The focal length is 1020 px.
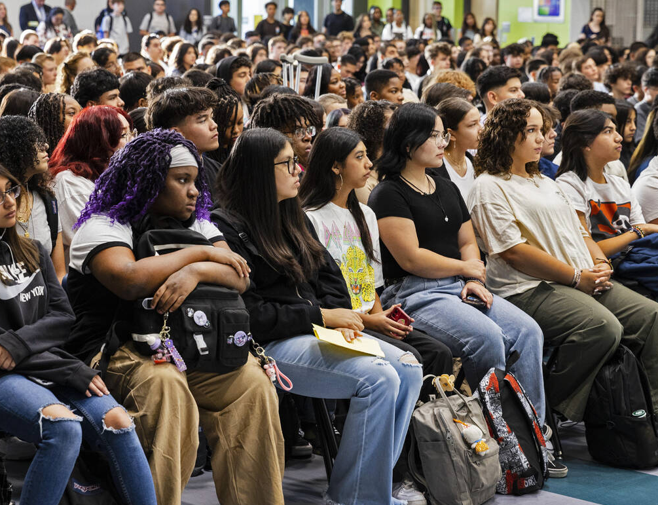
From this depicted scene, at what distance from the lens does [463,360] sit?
12.9ft

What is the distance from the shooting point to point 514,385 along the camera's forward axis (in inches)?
150

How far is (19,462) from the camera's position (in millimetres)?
3791

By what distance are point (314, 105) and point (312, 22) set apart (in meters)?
18.5

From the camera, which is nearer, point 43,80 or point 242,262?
point 242,262

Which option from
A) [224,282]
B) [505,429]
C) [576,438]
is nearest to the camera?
[224,282]

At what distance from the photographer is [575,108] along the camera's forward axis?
18.9 ft

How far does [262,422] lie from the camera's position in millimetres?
3111

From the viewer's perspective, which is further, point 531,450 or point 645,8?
point 645,8

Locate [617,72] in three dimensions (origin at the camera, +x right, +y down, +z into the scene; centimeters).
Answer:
(238, -149, 840)

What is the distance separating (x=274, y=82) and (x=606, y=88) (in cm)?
489

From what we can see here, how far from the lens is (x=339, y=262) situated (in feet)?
12.5

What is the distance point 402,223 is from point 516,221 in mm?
592

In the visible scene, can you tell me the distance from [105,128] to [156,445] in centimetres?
151

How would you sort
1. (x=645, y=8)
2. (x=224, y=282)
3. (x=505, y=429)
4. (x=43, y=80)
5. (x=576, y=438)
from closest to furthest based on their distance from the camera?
(x=224, y=282) < (x=505, y=429) < (x=576, y=438) < (x=43, y=80) < (x=645, y=8)

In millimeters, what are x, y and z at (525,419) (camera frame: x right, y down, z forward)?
(734, 624, 3816)

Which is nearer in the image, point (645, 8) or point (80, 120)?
point (80, 120)

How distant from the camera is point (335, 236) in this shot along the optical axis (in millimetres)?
3824

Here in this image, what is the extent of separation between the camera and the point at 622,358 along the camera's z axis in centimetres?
412

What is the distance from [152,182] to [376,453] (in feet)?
3.67

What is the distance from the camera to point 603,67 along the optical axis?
36.8 feet

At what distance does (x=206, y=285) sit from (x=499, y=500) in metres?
1.42

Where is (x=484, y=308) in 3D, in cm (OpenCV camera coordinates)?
(62, 23, 410)
